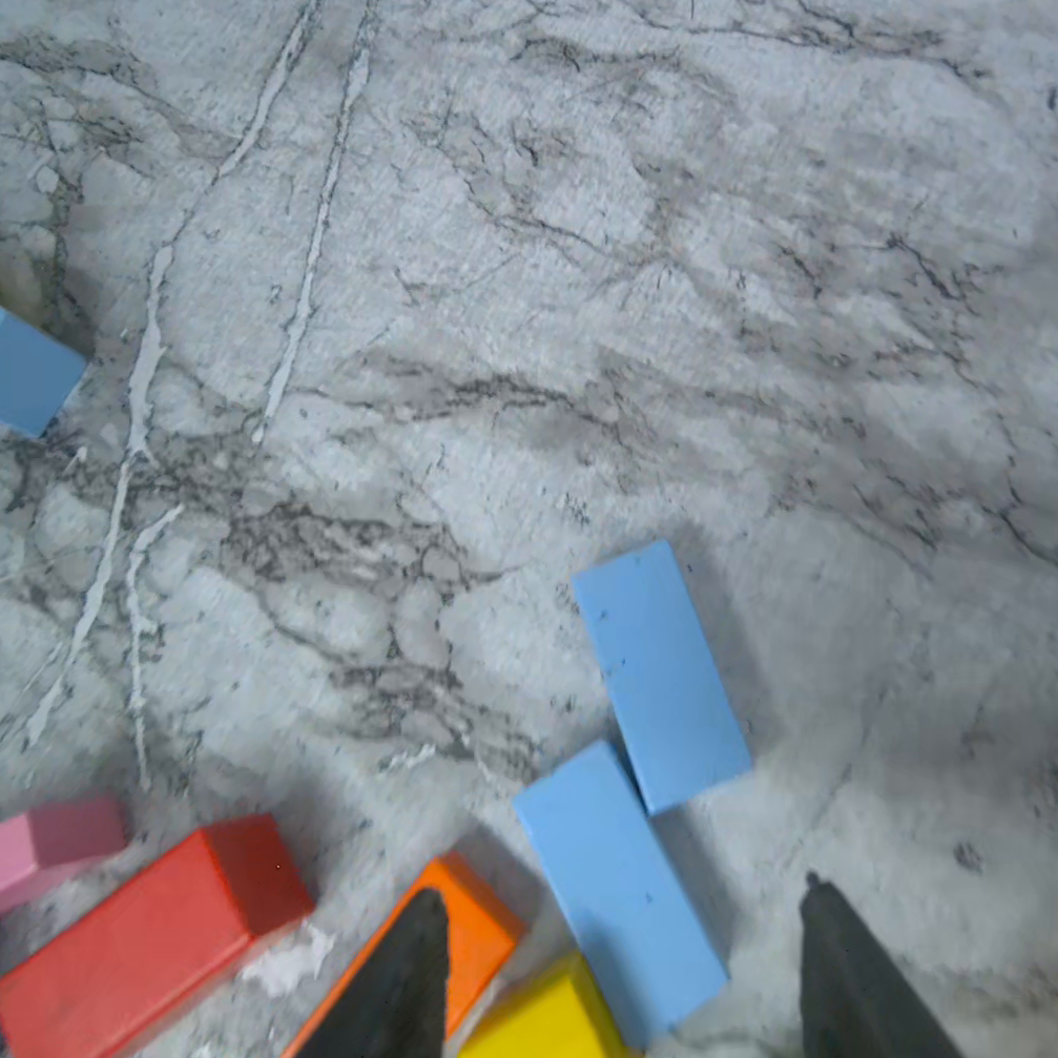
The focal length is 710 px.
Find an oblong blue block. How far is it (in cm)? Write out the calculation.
Pixel: (640, 933)
Edge pixels: (567, 922), (673, 868)
Size in pixels = sqrt((673 - 567)^2 + (922 - 868)^2) = 119 px
Real size: about 2.9 cm
Depth = focal length * real size / size in pixels = 710 * 2.9 / 119 = 17.3 cm
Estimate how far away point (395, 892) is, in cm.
19.3
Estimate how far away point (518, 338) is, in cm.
23.2
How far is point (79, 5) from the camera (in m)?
0.29
